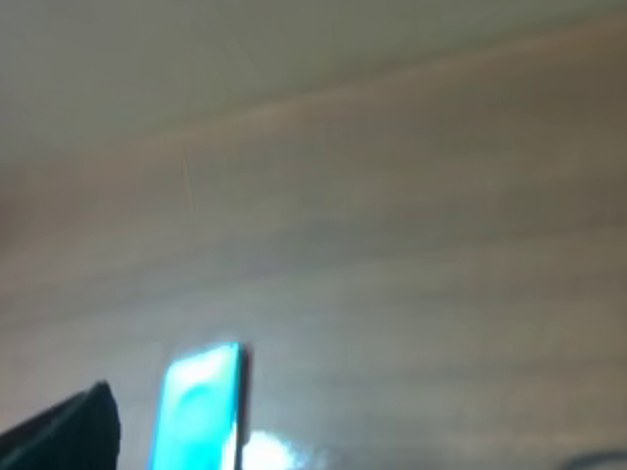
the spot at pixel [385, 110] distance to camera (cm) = 61.7
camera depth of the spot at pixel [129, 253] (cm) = 68.5
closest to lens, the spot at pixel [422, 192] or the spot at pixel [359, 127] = spot at pixel [422, 192]
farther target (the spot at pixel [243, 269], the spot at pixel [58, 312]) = spot at pixel [58, 312]
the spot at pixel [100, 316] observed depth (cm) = 64.7
